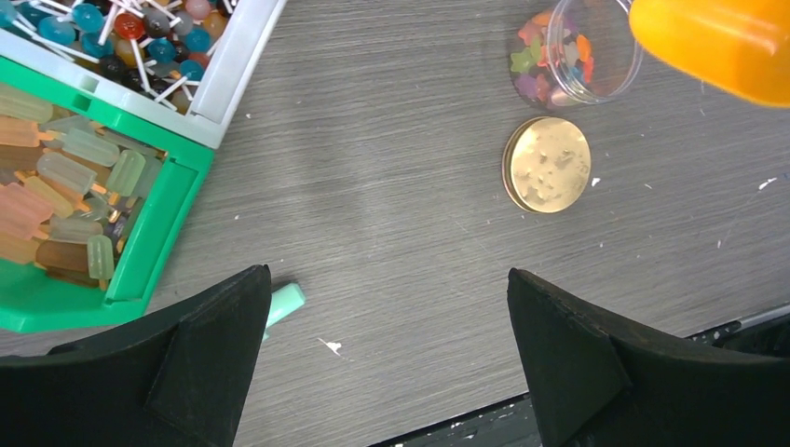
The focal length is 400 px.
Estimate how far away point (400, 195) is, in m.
0.324
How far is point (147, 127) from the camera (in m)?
0.209
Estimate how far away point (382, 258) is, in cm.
32.8
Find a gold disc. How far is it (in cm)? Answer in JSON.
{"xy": [547, 151], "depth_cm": 34.4}
